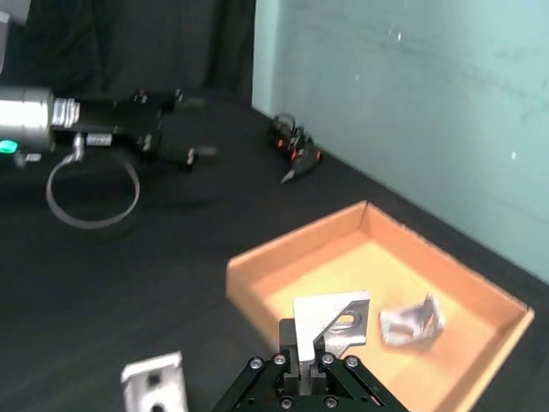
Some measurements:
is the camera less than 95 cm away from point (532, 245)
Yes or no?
Yes
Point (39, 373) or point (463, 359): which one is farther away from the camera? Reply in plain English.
point (463, 359)
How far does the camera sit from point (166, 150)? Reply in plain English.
Close to 33.6 cm.
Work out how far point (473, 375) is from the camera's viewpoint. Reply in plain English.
The depth is 27.6 cm.
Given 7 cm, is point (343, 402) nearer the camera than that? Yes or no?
No
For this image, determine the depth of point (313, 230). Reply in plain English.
It's roughly 36.7 cm from the lens.
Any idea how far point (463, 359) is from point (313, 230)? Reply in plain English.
Close to 18.1 cm.
